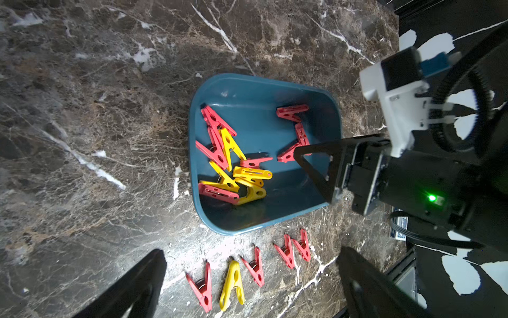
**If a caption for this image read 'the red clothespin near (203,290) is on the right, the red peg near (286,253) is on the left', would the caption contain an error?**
yes

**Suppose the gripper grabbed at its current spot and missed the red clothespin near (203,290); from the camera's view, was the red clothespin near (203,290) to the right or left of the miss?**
left

